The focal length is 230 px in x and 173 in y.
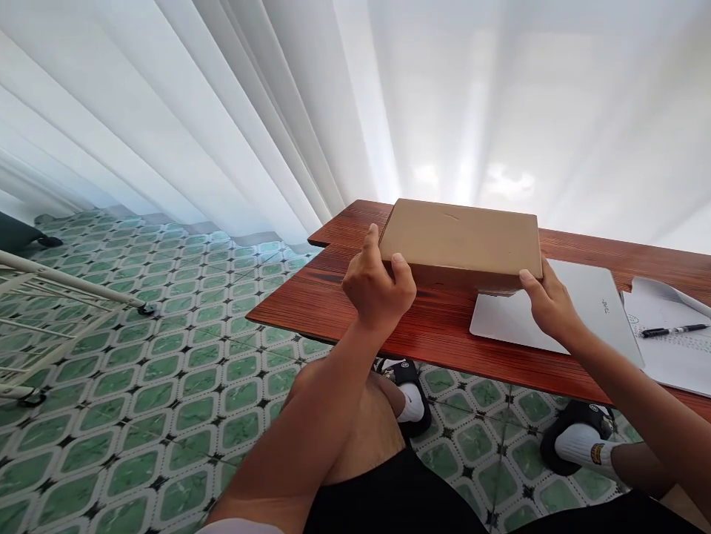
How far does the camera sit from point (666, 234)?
362 millimetres

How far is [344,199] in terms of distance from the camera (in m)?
0.72

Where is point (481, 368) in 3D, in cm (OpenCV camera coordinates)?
(17.5, 19.6, 29.9)

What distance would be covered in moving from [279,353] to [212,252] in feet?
2.72

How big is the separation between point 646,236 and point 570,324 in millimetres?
585

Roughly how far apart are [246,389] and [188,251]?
3.220 feet

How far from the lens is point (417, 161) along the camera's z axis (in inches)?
22.10

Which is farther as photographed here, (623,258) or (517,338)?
(623,258)

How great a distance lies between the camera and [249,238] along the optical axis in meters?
1.27

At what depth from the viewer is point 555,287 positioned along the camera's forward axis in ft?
0.70

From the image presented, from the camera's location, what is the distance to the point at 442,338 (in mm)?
347

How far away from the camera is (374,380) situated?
1.333ft

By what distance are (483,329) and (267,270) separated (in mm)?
1140

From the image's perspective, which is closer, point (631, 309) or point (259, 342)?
point (631, 309)

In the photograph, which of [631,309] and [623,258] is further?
[623,258]

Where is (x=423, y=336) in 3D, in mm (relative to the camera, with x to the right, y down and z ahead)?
(104, 146, 361)

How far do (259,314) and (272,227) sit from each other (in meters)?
0.72

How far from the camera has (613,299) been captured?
295mm

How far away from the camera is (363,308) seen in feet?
0.95

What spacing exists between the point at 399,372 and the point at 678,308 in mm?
720

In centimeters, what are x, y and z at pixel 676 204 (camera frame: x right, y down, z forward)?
(72.3, -20.0, 32.1)
